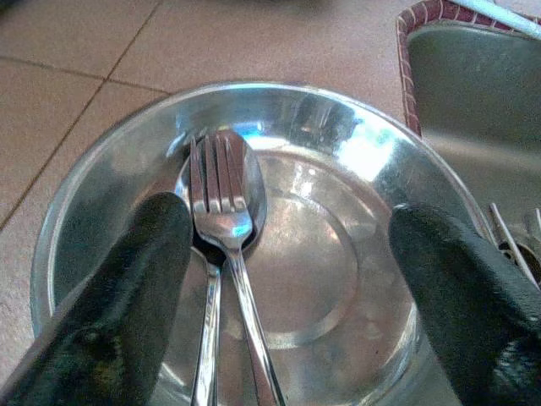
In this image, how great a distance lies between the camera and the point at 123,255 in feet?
0.225

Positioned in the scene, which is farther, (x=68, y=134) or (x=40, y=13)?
(x=40, y=13)

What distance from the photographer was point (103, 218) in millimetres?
143

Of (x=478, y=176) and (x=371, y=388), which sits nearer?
(x=371, y=388)

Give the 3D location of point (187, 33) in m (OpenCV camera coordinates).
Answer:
(-0.060, -0.119, 0.234)

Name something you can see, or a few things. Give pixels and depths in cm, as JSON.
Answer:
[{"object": "spoon", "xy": [203, 337], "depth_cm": 12.2}, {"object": "fork", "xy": [221, 211], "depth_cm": 14.7}]

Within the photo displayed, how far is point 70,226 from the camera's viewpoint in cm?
12.9

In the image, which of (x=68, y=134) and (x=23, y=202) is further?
(x=68, y=134)

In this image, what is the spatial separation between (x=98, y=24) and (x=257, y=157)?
15.5cm

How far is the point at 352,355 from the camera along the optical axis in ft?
0.457

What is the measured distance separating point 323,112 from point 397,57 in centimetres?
12.7

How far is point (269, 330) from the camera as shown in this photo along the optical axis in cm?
13.9

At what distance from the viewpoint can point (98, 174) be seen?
143 mm

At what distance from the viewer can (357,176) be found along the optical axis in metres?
0.181

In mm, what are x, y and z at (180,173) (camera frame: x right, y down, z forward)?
(-44, -14, 159)

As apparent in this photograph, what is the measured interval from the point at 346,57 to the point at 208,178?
156 millimetres

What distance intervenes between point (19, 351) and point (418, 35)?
0.356 m

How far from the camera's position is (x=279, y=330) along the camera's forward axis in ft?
0.457
